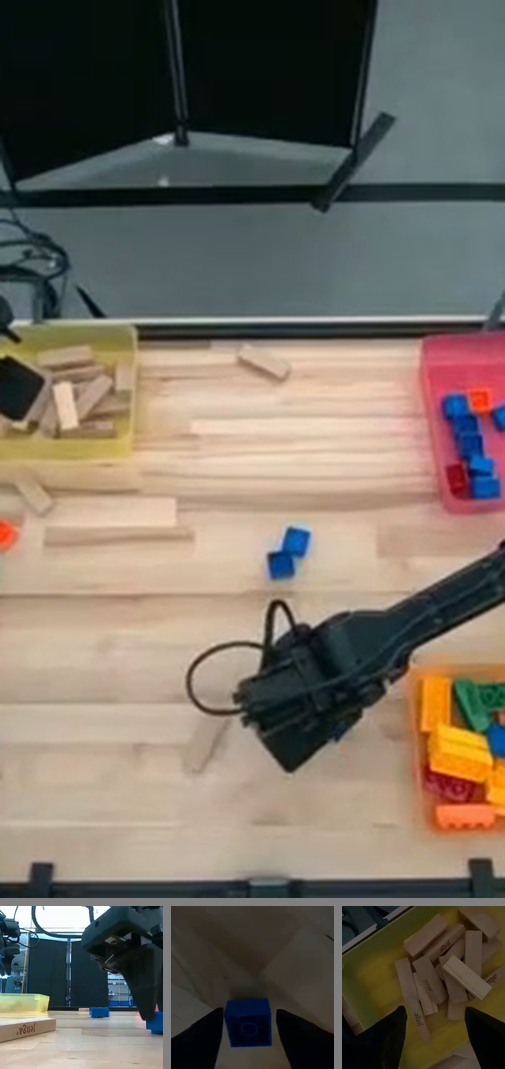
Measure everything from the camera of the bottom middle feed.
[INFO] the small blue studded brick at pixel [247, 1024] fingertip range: 0.9 centimeters
